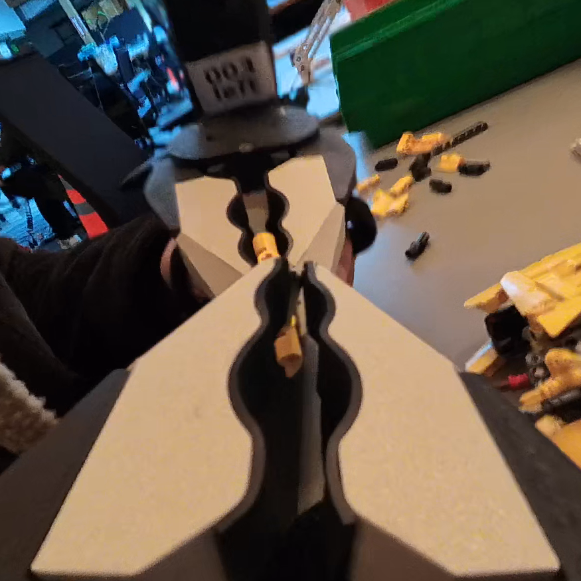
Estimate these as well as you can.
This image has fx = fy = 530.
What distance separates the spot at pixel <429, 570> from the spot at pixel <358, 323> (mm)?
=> 54
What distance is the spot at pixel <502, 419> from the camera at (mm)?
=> 83
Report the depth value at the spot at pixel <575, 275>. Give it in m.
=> 0.235
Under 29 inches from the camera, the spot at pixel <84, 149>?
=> No
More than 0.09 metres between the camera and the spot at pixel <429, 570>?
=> No
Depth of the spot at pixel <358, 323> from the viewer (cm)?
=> 10.8
